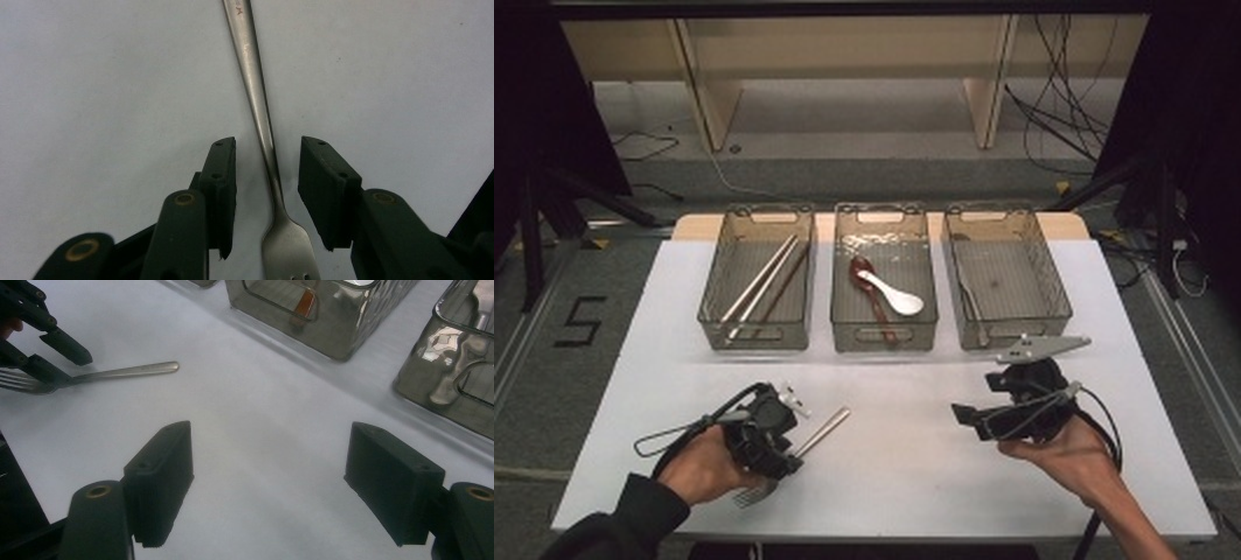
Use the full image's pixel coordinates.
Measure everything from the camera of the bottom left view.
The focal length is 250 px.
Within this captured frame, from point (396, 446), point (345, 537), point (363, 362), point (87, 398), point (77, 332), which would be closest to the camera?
point (396, 446)

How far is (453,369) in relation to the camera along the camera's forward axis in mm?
161

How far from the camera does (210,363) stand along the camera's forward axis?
25.1 cm

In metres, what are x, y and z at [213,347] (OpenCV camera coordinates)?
(-0.034, -0.075, 0.261)

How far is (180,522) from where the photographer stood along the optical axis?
0.606 ft

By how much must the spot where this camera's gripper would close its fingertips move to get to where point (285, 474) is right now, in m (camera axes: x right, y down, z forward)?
(0.021, 0.034, 0.079)

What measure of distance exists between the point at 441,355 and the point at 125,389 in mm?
261

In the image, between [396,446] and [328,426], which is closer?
[396,446]

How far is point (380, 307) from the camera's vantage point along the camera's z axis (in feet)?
0.676

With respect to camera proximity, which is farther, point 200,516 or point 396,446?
point 200,516

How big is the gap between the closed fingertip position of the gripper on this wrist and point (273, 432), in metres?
0.097

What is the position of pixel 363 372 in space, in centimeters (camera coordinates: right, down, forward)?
(10.4, -4.2, 22.3)

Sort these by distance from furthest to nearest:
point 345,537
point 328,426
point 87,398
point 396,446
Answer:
point 87,398 → point 328,426 → point 345,537 → point 396,446

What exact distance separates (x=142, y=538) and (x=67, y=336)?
0.820 feet

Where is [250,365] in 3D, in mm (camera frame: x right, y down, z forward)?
(4, -52, 244)

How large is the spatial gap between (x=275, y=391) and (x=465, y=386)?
133 millimetres

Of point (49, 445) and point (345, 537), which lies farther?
point (49, 445)

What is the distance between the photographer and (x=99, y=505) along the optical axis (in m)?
0.058

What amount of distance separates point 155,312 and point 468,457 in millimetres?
331

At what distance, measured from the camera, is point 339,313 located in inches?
7.53

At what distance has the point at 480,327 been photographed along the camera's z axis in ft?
0.756

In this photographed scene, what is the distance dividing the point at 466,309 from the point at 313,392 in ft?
0.574

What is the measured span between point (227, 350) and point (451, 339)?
7.02 inches

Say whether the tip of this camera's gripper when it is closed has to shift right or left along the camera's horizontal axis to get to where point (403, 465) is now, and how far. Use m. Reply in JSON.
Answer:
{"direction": "right", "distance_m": 0.035}

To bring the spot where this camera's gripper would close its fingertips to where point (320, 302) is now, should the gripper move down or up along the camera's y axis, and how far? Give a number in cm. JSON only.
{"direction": "up", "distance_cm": 9.7}

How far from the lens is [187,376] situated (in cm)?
24.8

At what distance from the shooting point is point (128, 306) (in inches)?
12.27
